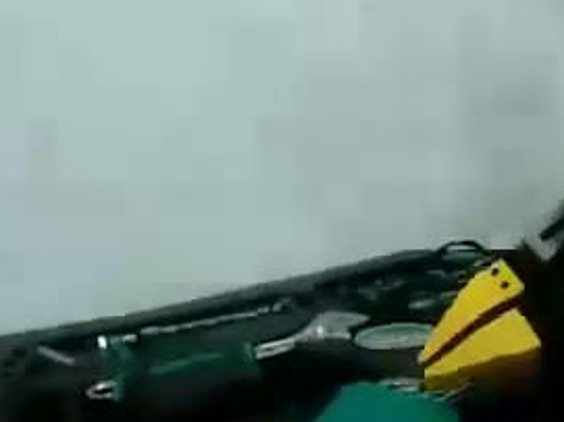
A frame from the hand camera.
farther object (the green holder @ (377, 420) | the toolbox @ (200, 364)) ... The toolbox.
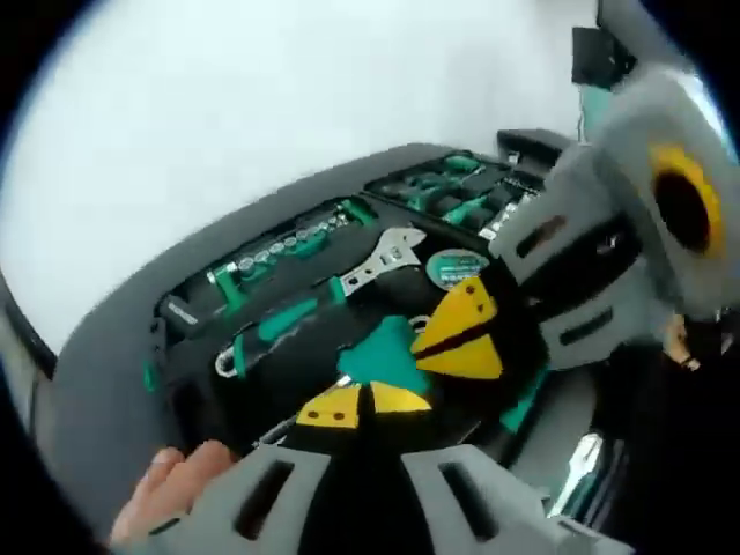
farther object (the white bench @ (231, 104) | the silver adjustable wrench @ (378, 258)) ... The white bench.
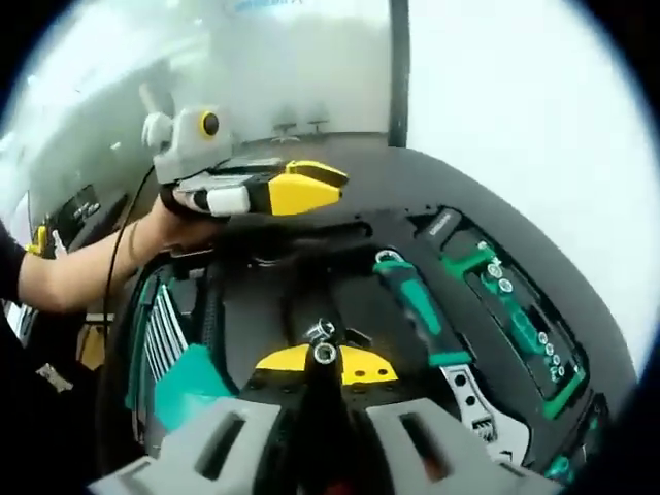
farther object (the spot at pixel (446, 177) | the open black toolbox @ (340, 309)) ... The spot at pixel (446, 177).
